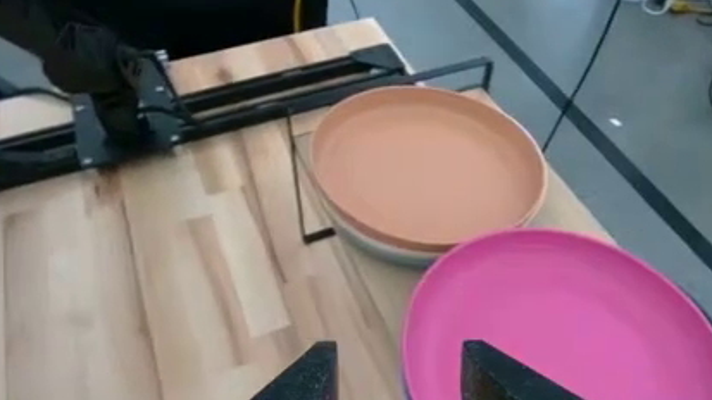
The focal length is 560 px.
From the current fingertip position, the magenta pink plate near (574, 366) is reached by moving 4.9 in right, 4.9 in down and 8.1 in forward.
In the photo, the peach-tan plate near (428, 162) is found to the right of the gripper.
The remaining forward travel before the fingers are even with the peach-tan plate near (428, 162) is 15.3 in.
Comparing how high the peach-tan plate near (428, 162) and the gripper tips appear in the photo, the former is higher.
